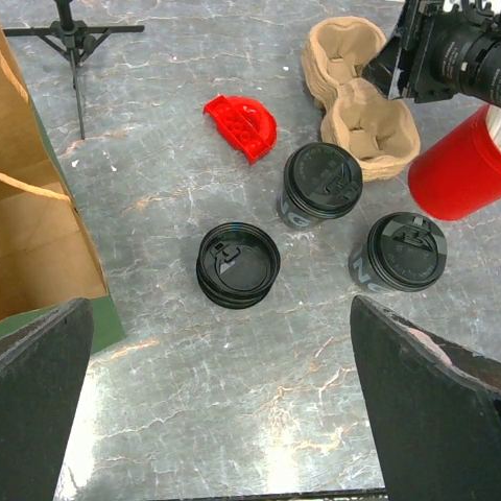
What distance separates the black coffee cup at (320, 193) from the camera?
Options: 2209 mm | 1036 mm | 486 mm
486 mm
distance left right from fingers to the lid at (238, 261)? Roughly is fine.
Right by 19 mm.
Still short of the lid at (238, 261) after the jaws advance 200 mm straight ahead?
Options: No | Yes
Yes
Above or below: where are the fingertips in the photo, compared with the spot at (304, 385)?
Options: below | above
above
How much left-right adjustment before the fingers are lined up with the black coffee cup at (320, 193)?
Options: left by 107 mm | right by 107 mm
right by 107 mm
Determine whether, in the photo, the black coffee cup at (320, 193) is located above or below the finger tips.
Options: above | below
above
